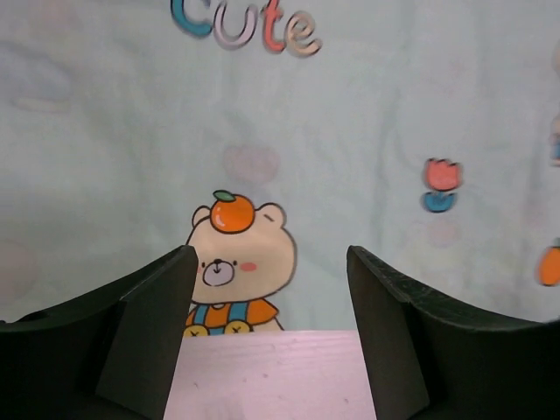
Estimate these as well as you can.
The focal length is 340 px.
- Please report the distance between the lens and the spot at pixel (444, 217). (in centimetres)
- 24.1 centimetres
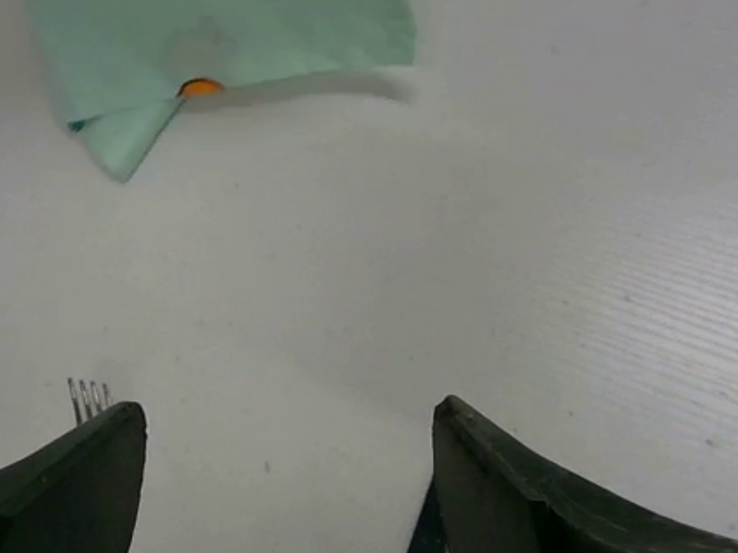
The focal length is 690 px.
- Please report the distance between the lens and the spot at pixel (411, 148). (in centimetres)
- 30.0 centimetres
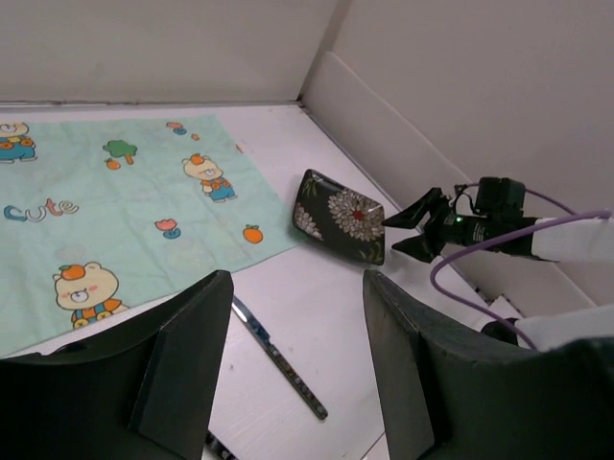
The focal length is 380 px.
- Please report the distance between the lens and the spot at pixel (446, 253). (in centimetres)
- 86.8 centimetres
